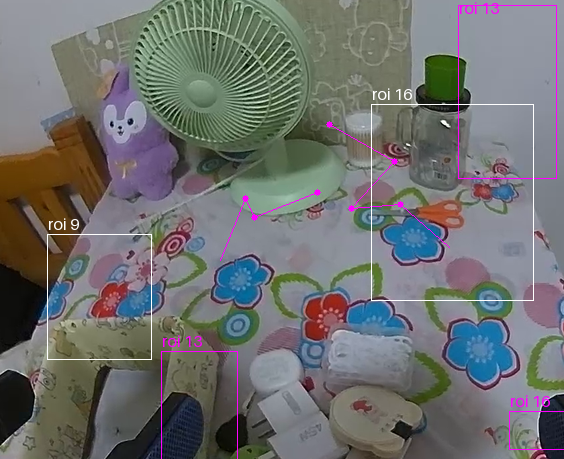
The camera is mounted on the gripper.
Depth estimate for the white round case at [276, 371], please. Roughly 38.0 cm.
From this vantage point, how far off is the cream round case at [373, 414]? I'd say 32.3 cm.
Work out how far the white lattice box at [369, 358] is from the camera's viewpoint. Roughly 37.2 cm from the viewpoint.
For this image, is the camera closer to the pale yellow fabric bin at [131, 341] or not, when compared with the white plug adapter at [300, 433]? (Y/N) N.
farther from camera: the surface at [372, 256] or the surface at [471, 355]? Probably the surface at [372, 256].
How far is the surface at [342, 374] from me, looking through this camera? I'd say 36.9 cm.
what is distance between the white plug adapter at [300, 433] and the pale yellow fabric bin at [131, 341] Around 18.5 cm, point to point.
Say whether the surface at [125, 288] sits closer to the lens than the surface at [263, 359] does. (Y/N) N.
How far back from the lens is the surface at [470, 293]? Approximately 42.1 cm.
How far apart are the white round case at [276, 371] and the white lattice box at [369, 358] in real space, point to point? 9.0 cm
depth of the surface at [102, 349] About 39.3 cm.
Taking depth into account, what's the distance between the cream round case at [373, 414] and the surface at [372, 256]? Roughly 21.3 cm in a straight line.
